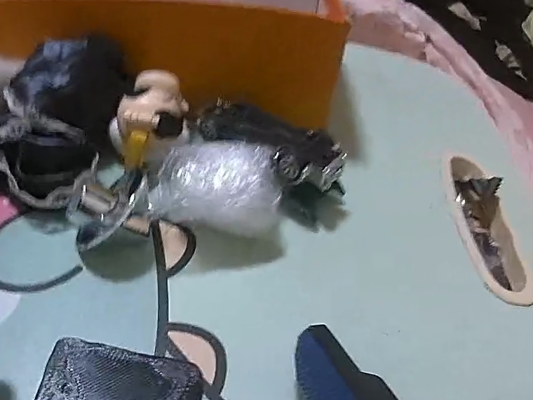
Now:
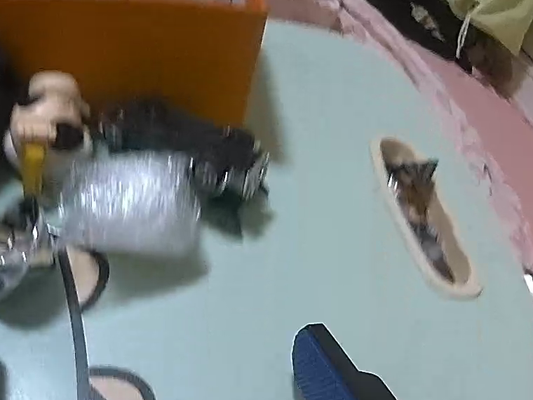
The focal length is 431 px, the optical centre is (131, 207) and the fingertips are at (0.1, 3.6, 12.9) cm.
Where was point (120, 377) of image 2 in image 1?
[197, 334]
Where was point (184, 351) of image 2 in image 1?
[257, 317]
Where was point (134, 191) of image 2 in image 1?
[225, 171]
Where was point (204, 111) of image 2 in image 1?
[289, 115]
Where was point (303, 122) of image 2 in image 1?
[380, 134]
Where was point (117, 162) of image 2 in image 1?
[211, 146]
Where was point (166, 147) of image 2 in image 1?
[255, 140]
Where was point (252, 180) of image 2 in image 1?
[329, 174]
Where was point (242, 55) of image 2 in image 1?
[325, 65]
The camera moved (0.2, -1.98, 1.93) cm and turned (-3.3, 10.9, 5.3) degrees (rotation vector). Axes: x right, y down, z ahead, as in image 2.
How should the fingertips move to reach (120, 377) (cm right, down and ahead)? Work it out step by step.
In image 1: (197, 334)
Lens distortion: small
With the camera's turn undone = (197, 334) rotated by (3.3, -10.9, -5.3) degrees = (124, 303)
Parallax in y = 303 - 377 = -74 px
Pixels from centre = 303 - 207 = 96 px
Depth = (focal length × move down - pixels from centre × move ahead) / parallax = (431 × (-1.98) - 96 × 1.93) / (-74) = (-853.38 - 185.28) / (-74) = -1038.66 / (-74) = 14.0 cm
Right of the camera ≈ -0.4 cm
Down from the camera ≈ 5.9 cm
From the fingertips = (right, down, depth) - fingertips = (-0.4, 5.9, 14.0) - (0.1, 3.6, 12.9) = (-0.5, 2.3, 1.1) cm
Would the fingertips close on that exact spot? no
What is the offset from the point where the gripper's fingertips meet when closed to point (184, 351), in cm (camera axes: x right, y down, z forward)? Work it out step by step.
In image 1: (257, 317)
Lens distortion: small
With the camera's turn undone = (257, 317) rotated by (3.3, -10.9, -5.3) degrees = (179, 280)
Parallax in y = 280 - 351 = -71 px
Pixels from centre = 280 - 207 = 73 px
Depth = (focal length × move down - pixels from centre × move ahead) / parallax = (431 × (-1.98) - 73 × 1.93) / (-71) = (-853.38 - 140.89) / (-71) = -994.27 / (-71) = 14.0 cm
Right of the camera ≈ 1.8 cm
Down from the camera ≈ 4.9 cm
From the fingertips = (right, down, depth) - fingertips = (1.8, 4.9, 14.0) - (0.1, 3.6, 12.9) = (1.7, 1.3, 1.1) cm
Would the fingertips close on that exact spot? maybe
